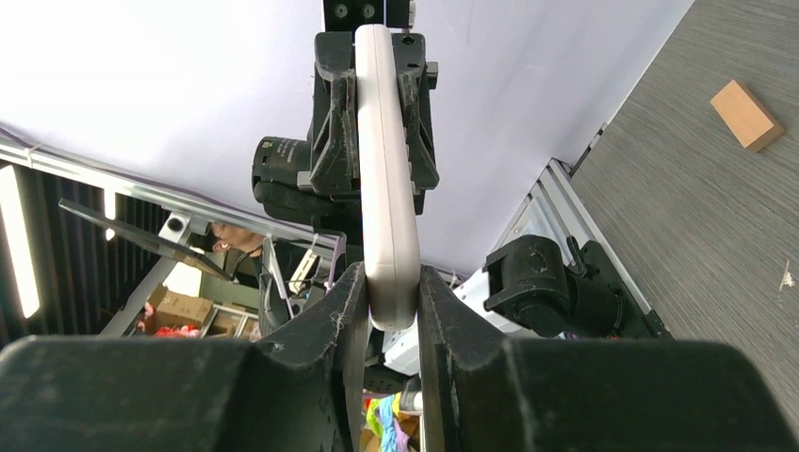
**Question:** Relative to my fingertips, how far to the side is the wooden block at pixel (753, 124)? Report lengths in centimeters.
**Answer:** Maybe 30.2 cm to the right.

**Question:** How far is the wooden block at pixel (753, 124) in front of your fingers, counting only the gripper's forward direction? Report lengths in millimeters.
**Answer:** Looks like 205 mm.

